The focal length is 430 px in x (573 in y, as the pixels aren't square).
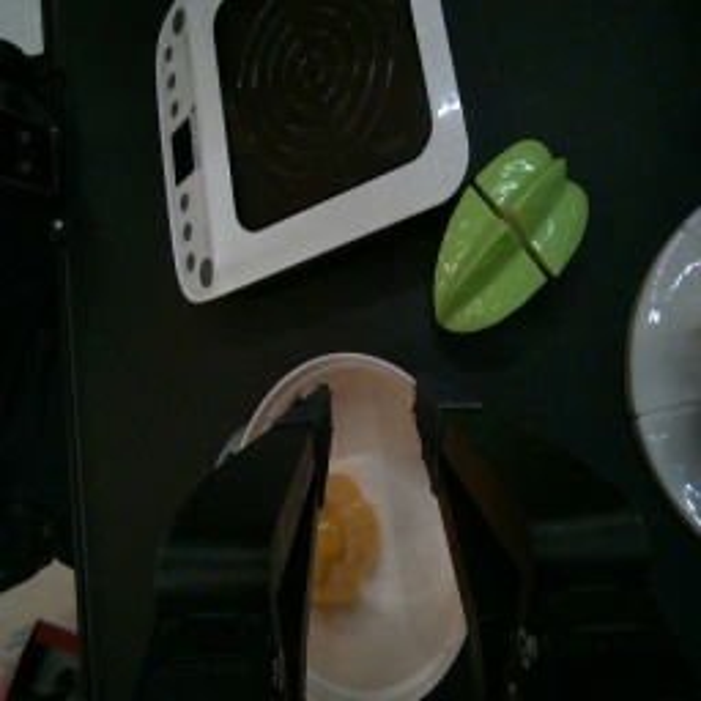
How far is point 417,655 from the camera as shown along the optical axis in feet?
0.655

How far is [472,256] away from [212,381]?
6.56 inches

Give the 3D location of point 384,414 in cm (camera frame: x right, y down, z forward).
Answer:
(1.7, 2.4, 21.7)

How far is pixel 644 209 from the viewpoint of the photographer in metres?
0.201

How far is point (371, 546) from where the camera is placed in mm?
219

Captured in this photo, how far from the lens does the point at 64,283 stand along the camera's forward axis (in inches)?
12.76

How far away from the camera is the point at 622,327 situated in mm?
199

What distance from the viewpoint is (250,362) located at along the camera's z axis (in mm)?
262

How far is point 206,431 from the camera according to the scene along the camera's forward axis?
26.8cm

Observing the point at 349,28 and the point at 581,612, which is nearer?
the point at 581,612

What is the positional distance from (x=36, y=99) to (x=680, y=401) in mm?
452

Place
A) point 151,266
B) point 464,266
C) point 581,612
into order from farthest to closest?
point 151,266
point 464,266
point 581,612

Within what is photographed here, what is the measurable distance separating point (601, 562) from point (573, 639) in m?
0.011

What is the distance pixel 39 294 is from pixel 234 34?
1.300 ft

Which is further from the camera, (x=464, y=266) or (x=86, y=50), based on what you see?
(x=86, y=50)

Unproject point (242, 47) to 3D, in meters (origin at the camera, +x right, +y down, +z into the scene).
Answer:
(-0.062, -0.131, 0.246)

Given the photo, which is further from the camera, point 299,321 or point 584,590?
point 299,321

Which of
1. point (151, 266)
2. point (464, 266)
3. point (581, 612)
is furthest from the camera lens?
point (151, 266)

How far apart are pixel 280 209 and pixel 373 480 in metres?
0.120

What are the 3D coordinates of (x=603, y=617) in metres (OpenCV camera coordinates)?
(0.042, 0.033, 0.070)

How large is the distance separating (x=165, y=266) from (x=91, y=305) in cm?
6.8

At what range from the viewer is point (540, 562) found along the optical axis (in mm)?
72

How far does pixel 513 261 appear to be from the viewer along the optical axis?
0.196m
